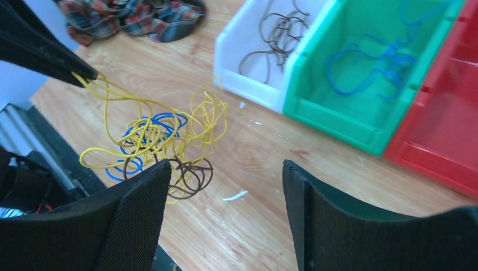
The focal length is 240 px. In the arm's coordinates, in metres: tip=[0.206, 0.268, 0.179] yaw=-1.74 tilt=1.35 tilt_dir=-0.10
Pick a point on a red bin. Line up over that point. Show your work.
Red bin: at (450, 83)
Where the gripper would land: (273, 211)
Offset right in the image: about 0.224 m
Offset up in the image: about 0.137 m
Image right, in the arm's axes = (cos(yaw), sin(yaw)) = (cos(-1.74), sin(-1.74)) = (-0.168, -0.986)
Image up, in the arm's axes = (-sin(yaw), cos(yaw)) = (0.986, -0.168)
Move = offset right * image right + offset up * image up = 0.224 * (-0.168, -0.986) + 0.137 * (0.986, -0.168) = (0.097, -0.244) m
New position = tip + move = (0.206, 0.268) + (0.097, -0.244) = (0.303, 0.024) m
Length of the move = sqrt(0.097^2 + (-0.244)^2) = 0.263 m
Lined up already (within 0.02 m)? 0.263 >= 0.02, so no
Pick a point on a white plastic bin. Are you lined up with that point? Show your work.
White plastic bin: at (239, 42)
Where the gripper would land: (273, 211)
Offset right in the image: about -0.026 m
Offset up in the image: about 0.234 m
Image right, in the arm's axes = (cos(yaw), sin(yaw)) = (cos(-1.74), sin(-1.74)) = (-0.168, -0.986)
Image up, in the arm's axes = (-sin(yaw), cos(yaw)) = (0.986, -0.168)
Move = offset right * image right + offset up * image up = -0.026 * (-0.168, -0.986) + 0.234 * (0.986, -0.168) = (0.235, -0.014) m
New position = tip + move = (0.206, 0.268) + (0.235, -0.014) = (0.441, 0.254) m
Length of the move = sqrt(0.235^2 + (-0.014)^2) = 0.235 m
Lined up (within 0.02 m)? 0.235 >= 0.02, so no
